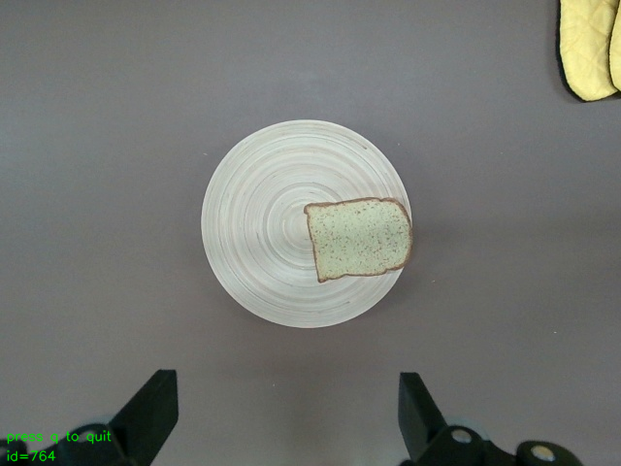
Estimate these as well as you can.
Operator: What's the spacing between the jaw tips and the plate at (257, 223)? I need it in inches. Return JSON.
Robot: {"value_in": 16}
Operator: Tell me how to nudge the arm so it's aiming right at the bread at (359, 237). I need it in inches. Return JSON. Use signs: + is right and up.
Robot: {"right_in": 3, "up_in": 1}
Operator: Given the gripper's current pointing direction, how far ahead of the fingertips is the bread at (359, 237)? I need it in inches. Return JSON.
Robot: {"value_in": 14}
